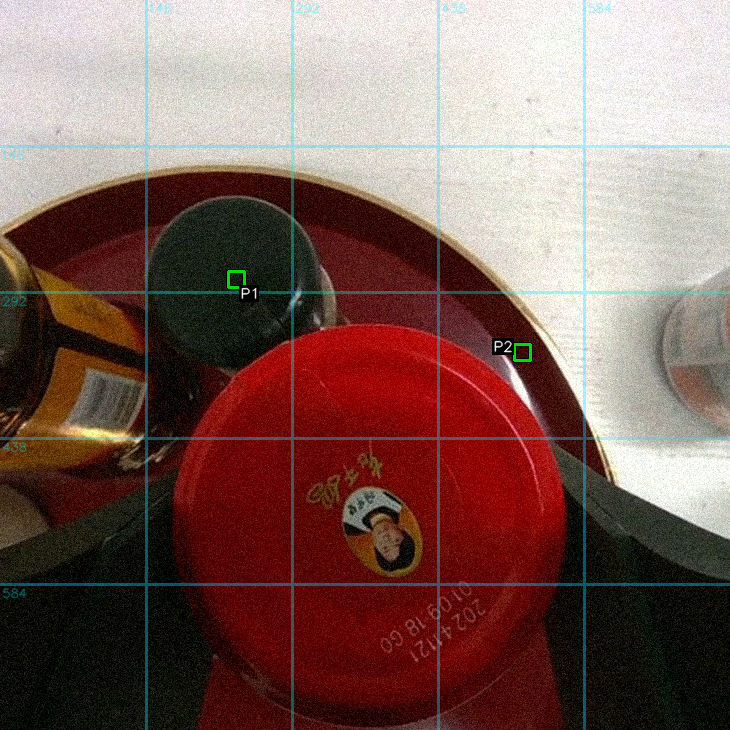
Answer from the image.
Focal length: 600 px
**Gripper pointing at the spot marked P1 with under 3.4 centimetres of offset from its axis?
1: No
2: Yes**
1

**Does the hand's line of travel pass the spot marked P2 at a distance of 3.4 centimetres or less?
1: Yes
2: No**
2

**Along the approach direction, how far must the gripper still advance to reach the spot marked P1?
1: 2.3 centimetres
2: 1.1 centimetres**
1

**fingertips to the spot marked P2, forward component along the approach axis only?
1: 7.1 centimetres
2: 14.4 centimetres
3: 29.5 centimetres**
1

